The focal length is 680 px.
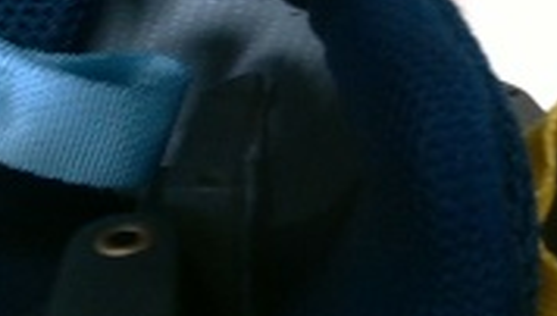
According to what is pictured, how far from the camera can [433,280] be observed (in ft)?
0.234

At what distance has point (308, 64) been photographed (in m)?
0.138

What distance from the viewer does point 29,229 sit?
124mm

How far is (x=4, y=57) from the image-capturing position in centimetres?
11.1

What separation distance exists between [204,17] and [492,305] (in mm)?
84

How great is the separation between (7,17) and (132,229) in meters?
0.057

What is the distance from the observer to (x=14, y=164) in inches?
4.79

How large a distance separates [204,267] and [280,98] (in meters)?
0.071

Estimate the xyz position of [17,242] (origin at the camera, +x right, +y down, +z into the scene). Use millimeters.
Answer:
(-45, 14, 121)

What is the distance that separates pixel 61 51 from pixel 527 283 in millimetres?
86

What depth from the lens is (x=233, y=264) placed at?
0.247ft

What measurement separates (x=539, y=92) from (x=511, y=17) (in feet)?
0.068

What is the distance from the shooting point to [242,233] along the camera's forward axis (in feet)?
0.250

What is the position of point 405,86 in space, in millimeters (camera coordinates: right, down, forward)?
(14, -8, 75)

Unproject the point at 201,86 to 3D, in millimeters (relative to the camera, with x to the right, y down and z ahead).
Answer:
(-15, -15, 137)

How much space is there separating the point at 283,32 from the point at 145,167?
0.038 meters

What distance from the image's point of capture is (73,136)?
0.116 m

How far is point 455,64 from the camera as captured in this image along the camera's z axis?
0.074m
